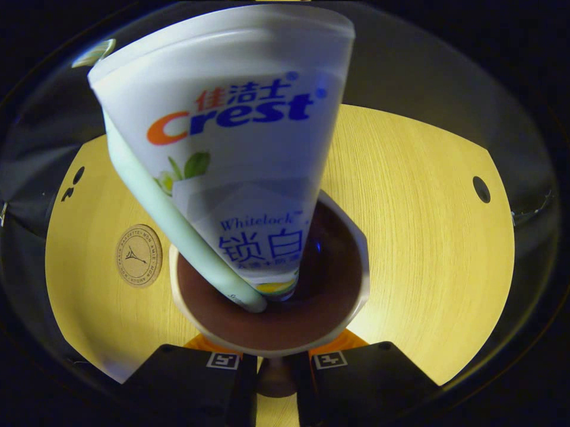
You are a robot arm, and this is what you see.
the coaster seen at (138, 264) camera range ... 7.1 in
depth to point (398, 273) ... 6.7 in
depth at point (122, 300) ... 6.5 in
nearest to cam (point (380, 263)|point (389, 181)) ... point (380, 263)
straight-line distance point (398, 273) to the coaster seen at (138, 264) ... 12.0 in
point (165, 281) depth from viewpoint ... 6.9 in
